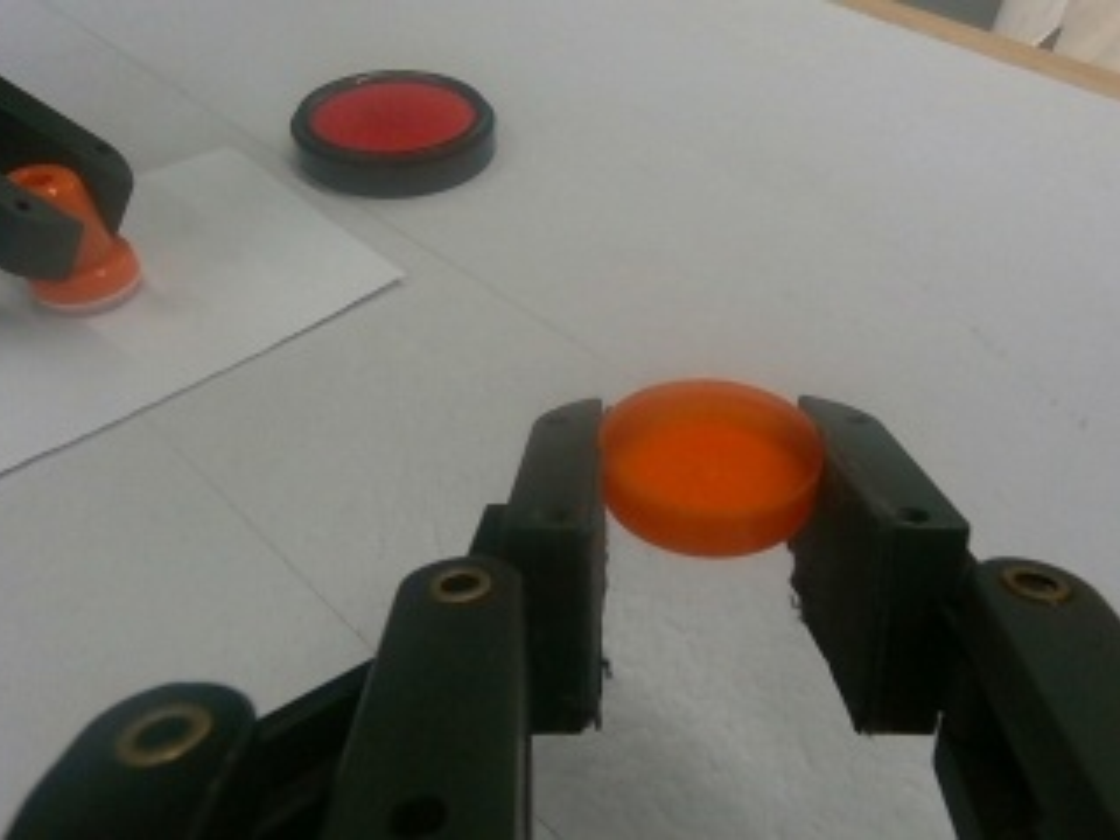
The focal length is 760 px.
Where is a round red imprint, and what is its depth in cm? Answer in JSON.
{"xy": [390, 117], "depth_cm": 26.3}
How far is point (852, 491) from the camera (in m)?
0.078
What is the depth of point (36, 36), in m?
0.314
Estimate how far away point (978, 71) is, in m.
0.353
